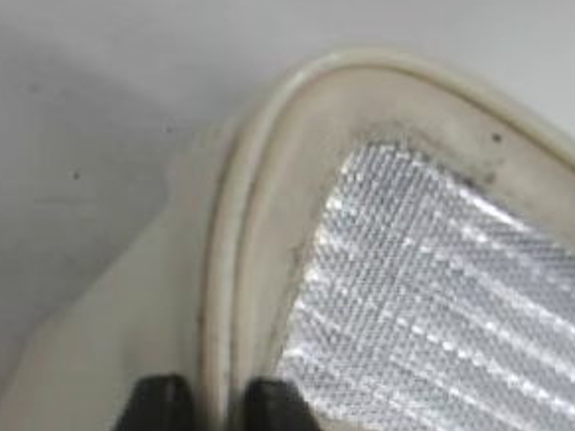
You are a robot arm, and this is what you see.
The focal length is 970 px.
Quick one: depth of pixel (83,64)? A rough figure will do.
Answer: I'd say 29 cm.
Is pixel (70,84) or is pixel (279,400) the farther one from the camera?
Answer: I think pixel (70,84).
From this vantage point, how far off is pixel (56,167)? A rough figure will do.
Answer: About 28 cm.
I want to know how far pixel (279,400) is from pixel (34,155). A rough figure will do.
Answer: Estimated: 19 cm.
Depth estimate for pixel (157,64), please. A rough figure will do.
Answer: I'd say 30 cm.
60 cm — is pixel (34,155) closer than that to the camera? True or false?
Answer: true
